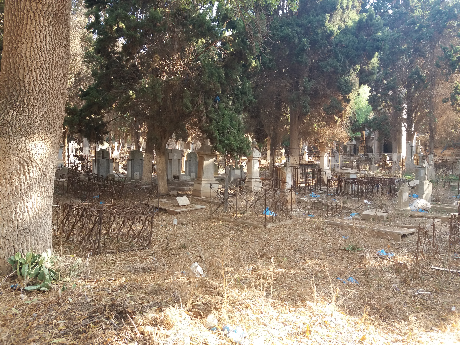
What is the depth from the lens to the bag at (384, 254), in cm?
579.8
